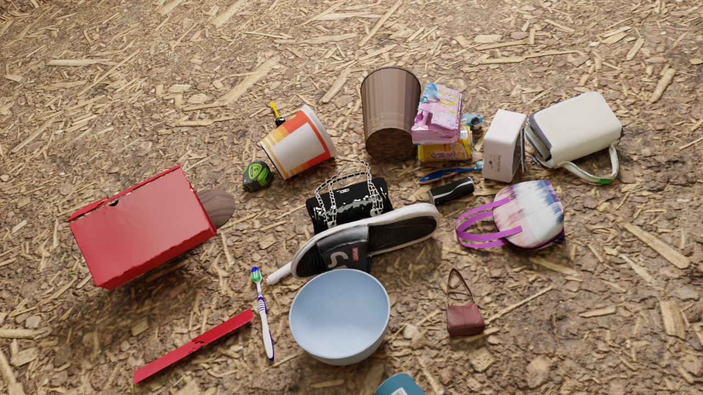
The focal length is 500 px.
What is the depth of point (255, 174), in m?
1.05
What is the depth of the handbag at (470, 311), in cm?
77.6
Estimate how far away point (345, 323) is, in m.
0.72
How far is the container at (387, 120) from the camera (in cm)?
104.8
